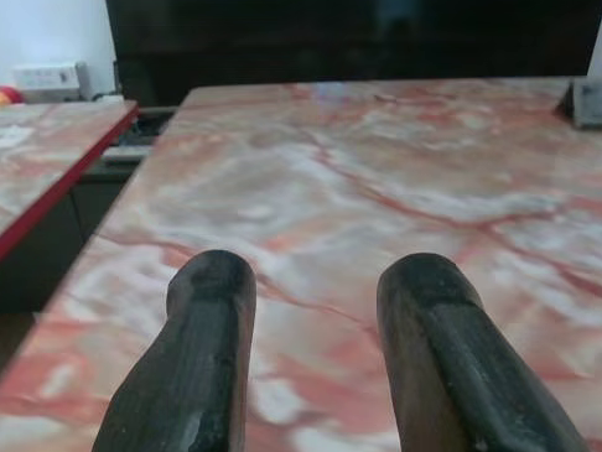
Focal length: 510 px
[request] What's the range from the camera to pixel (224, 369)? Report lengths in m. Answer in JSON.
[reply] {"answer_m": 0.064}
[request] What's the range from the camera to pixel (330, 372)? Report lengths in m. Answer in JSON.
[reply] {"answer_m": 0.252}
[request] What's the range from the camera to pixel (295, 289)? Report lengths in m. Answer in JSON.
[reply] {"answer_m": 0.316}
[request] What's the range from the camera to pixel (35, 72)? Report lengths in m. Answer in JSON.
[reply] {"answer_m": 1.183}
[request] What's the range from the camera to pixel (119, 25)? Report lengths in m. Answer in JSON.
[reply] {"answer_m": 1.056}
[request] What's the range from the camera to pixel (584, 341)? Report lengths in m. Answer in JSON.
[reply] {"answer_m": 0.273}
